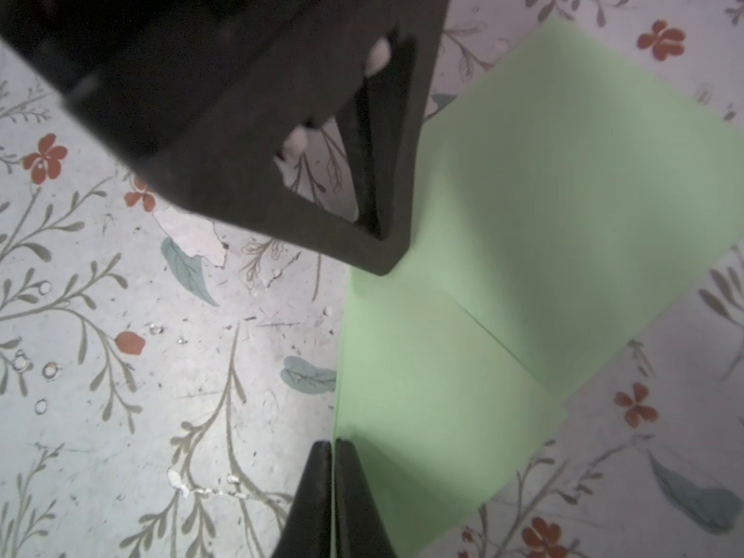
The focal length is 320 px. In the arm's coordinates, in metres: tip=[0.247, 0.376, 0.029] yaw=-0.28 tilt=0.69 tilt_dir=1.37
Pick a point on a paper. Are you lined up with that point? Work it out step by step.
Paper: pixel (589, 187)
Where the gripper would land, going straight down: (333, 450)
Gap right in the image ≈ 0.092 m
Gap up in the image ≈ 0.083 m
Image right, in the arm's axes = (cos(yaw), sin(yaw)) = (cos(-0.28), sin(-0.28)) = (0.961, -0.276)
Image up, in the arm's axes = (-sin(yaw), cos(yaw)) = (0.276, 0.961)
Move = gap right * image right + gap up * image up = 0.092 * (0.961, -0.276) + 0.083 * (0.276, 0.961) = (0.111, 0.054) m
New position = tip + move = (0.247, 0.376) + (0.111, 0.054) = (0.358, 0.430) m
Length of the move = sqrt(0.111^2 + 0.054^2) = 0.123 m
Lined up (within 0.02 m)? 0.123 >= 0.02, so no
